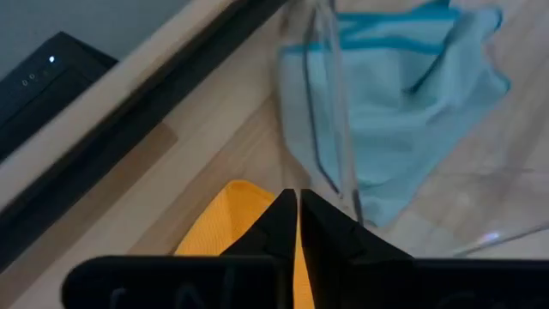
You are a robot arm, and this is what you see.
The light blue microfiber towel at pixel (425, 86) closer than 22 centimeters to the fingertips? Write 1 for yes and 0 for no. 1
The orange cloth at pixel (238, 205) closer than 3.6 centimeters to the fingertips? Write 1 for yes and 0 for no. 0
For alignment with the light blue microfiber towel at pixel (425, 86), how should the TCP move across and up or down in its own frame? right: 10.7 centimeters, then up: 3.4 centimeters
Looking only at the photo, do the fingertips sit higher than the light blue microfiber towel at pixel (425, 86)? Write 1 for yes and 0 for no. 0
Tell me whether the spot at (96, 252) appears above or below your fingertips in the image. below
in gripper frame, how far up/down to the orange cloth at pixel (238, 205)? down: 3.7 centimeters
